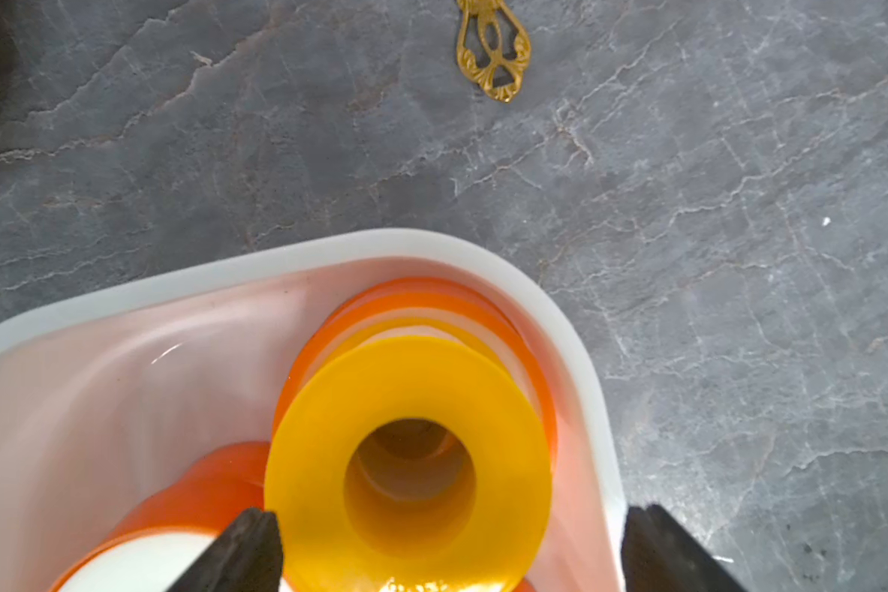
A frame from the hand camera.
* **the storage box at (397, 244) depth (from camera):** 11.3cm.
* **the storage box at (397, 244) lateral position vs fingertips:** 1.2cm to the left.
* **the yellow-flanged spool at (408, 486) lateral displacement:** 0.9cm to the left.
* **end effector to the yellow-flanged spool at (408, 486) axial:** 1.7cm.
